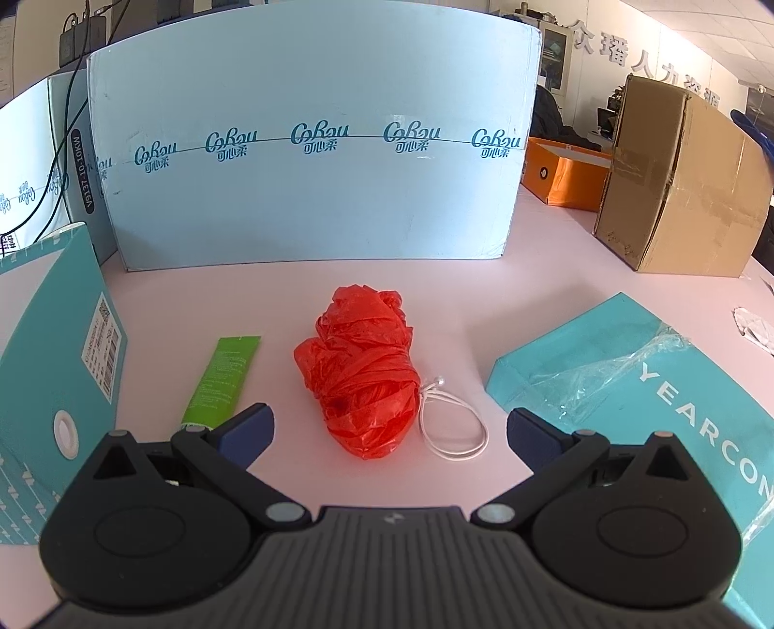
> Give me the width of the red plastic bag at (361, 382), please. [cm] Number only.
6.2
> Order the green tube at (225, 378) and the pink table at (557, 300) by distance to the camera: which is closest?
green tube
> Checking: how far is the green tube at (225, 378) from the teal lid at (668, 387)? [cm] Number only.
32.7
